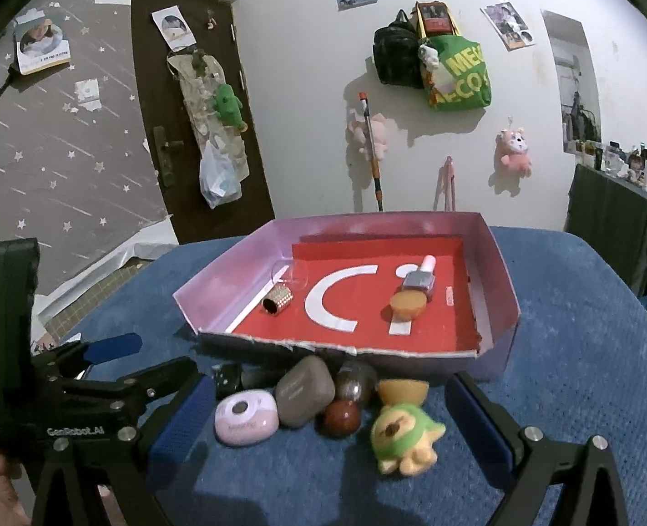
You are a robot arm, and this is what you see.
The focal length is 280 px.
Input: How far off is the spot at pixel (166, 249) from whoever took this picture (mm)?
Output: 890 millimeters
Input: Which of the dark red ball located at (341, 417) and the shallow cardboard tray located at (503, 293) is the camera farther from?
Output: the shallow cardboard tray
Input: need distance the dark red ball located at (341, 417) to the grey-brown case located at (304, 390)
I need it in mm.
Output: 33 millimeters
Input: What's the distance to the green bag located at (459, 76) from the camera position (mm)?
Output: 938 millimeters
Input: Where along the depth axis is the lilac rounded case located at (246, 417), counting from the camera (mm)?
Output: 173 millimeters
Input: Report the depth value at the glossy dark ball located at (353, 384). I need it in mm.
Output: 187 millimeters
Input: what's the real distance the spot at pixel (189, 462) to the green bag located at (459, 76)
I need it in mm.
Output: 1458 millimeters
